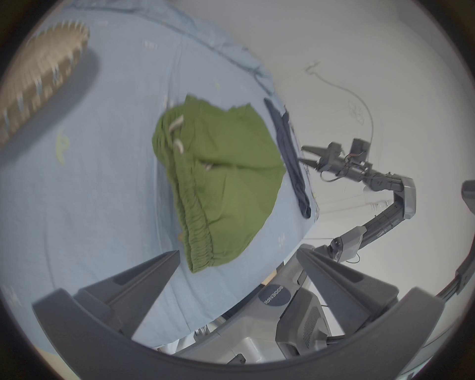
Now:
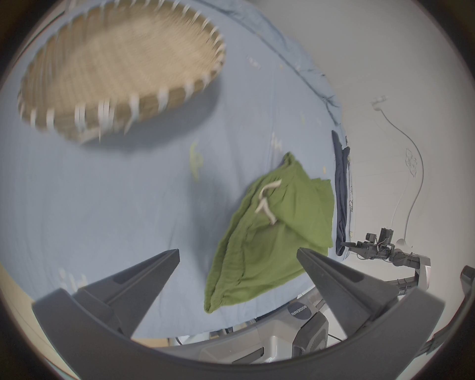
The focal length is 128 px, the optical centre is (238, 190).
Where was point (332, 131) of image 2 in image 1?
[265, 99]
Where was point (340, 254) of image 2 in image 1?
[307, 216]
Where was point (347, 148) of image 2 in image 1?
[286, 113]
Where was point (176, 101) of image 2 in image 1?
moved
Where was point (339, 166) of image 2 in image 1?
[279, 130]
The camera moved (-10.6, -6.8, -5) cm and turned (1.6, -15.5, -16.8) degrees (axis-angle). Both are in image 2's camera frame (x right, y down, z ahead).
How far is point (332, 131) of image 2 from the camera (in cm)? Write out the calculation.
In image 1: (265, 99)
Lens distortion: too large to triangulate
Depth ≈ 61.3 cm
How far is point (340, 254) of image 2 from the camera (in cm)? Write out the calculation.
In image 1: (307, 216)
Lens distortion: too large to triangulate
Depth ≈ 55.1 cm
